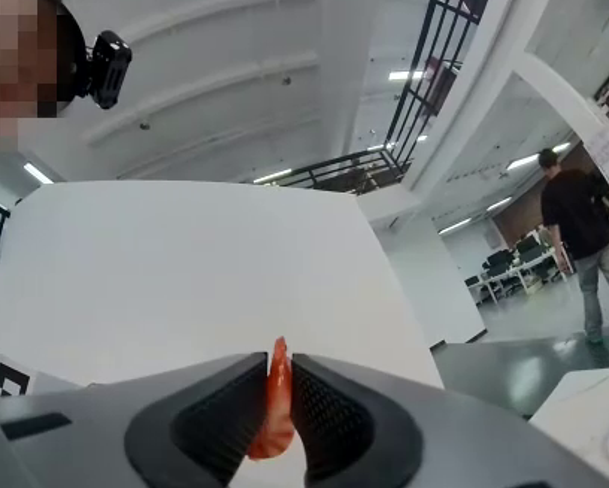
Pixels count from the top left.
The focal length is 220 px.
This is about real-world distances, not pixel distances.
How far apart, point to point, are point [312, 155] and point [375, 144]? 231.6 centimetres.
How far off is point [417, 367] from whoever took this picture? 117.2 centimetres.
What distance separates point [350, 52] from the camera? 353.8 centimetres.
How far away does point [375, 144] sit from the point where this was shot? 731.4 centimetres.
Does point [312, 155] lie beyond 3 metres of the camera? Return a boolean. True
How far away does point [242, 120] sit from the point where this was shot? 491.1 centimetres.
